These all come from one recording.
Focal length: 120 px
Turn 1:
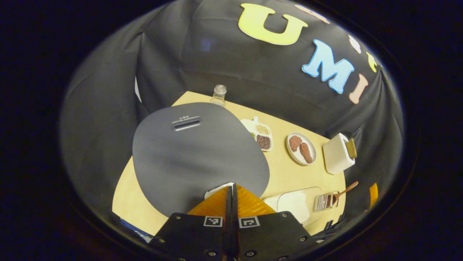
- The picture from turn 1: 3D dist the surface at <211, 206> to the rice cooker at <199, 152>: 10 centimeters.
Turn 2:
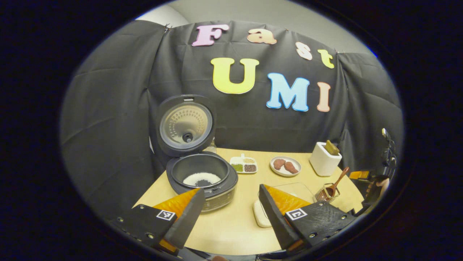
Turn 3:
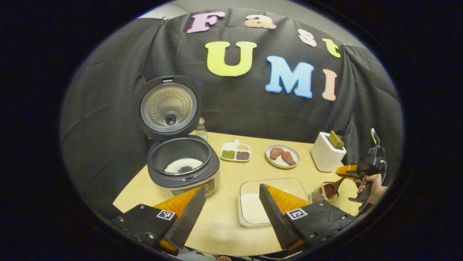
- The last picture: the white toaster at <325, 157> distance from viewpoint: 46 centimeters.
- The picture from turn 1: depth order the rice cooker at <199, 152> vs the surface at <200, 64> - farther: The surface at <200, 64>.
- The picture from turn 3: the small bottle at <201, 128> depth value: 58 centimeters.
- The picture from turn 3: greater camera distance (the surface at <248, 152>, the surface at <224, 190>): The surface at <248, 152>.
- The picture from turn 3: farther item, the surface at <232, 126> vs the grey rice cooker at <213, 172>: The surface at <232, 126>.
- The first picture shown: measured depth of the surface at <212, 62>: 48 centimeters.
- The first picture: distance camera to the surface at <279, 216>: 6 centimeters.
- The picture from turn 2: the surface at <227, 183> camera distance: 34 centimeters.
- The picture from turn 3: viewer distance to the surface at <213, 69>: 66 centimeters.
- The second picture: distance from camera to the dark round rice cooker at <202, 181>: 44 centimeters.
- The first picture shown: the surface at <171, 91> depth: 61 centimeters.
